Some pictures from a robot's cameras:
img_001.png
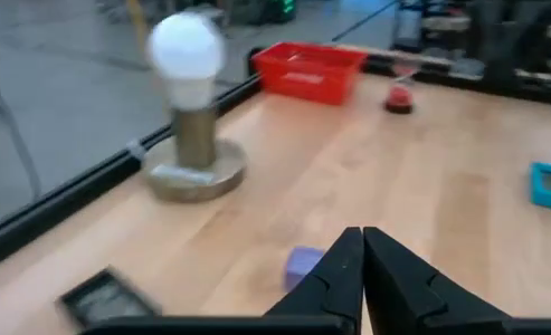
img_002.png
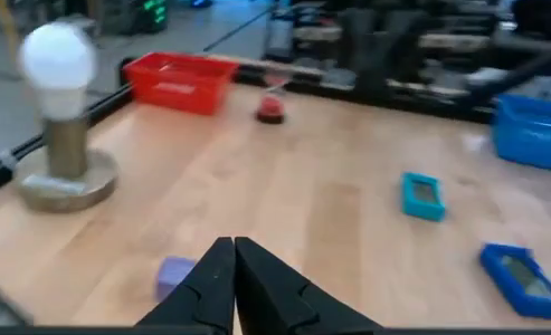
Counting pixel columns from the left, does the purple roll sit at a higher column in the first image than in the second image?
yes

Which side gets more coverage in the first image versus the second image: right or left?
left

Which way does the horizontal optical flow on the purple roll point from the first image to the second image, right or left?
left

